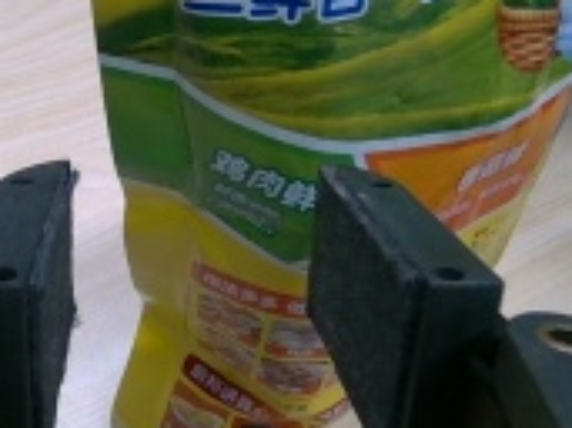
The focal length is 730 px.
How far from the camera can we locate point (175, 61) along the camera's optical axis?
9.3cm

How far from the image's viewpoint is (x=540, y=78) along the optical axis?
0.140 m

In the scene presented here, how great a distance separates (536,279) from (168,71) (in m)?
0.227

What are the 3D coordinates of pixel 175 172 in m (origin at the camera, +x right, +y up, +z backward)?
(-0.019, 0.007, -0.124)

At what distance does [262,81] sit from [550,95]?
2.63 inches

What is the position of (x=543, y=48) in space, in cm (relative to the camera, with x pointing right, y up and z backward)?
(4.3, 2.8, -13.5)

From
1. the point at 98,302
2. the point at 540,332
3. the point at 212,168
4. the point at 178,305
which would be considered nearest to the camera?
the point at 540,332

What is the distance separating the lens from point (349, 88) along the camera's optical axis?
10.6 centimetres

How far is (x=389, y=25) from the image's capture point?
0.359 feet

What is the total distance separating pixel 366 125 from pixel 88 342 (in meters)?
0.159

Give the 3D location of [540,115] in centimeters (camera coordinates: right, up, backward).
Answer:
(4.4, 1.8, -14.1)

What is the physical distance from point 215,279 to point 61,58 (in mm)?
227

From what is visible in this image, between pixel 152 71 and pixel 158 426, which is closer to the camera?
pixel 152 71

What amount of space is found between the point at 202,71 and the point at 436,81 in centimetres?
3.3

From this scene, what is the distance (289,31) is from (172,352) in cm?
9.8

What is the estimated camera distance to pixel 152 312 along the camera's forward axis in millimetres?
174

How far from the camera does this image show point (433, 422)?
0.281 feet

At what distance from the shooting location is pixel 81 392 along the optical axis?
0.219 metres

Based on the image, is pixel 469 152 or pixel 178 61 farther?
pixel 469 152

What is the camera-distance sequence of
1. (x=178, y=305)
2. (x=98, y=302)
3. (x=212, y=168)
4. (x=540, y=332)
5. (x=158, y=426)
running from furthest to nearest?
(x=98, y=302) → (x=158, y=426) → (x=178, y=305) → (x=212, y=168) → (x=540, y=332)

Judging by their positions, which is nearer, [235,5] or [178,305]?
[235,5]

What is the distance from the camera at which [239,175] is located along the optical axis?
0.342ft

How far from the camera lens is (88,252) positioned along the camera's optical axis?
25.6cm
